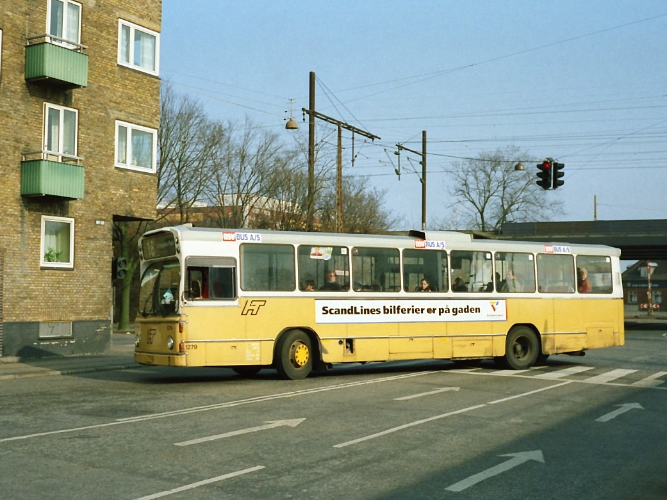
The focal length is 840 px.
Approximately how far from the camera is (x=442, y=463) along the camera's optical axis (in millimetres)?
9118

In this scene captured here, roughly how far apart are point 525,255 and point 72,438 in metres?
13.7

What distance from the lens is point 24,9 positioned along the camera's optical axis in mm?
24096

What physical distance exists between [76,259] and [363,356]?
36.9 feet

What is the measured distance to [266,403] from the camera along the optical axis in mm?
13870

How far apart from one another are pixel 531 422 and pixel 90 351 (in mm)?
17358

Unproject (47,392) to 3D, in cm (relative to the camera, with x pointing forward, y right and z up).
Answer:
(1553, -529, -265)

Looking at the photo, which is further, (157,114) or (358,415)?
(157,114)

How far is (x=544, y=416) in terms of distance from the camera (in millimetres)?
12754

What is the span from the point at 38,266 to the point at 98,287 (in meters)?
2.48

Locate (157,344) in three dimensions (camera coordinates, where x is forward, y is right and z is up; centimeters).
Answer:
(1690, -354, -191)

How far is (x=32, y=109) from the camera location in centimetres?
2436

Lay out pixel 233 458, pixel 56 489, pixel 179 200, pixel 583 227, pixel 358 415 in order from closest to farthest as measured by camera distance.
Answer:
pixel 56 489
pixel 233 458
pixel 358 415
pixel 179 200
pixel 583 227

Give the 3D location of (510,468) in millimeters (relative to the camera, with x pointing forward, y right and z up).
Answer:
(8917, 1880, -2323)

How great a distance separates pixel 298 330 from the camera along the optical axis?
705 inches

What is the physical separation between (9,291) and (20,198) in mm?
2654

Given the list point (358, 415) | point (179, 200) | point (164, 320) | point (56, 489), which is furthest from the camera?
point (179, 200)

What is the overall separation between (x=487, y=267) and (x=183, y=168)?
27.7 m

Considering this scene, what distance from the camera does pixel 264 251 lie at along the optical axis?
17.7 metres

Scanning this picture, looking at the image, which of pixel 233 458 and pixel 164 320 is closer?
pixel 233 458

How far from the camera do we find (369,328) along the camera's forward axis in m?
18.7

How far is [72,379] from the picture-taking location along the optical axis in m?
18.5

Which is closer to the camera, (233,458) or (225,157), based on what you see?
(233,458)
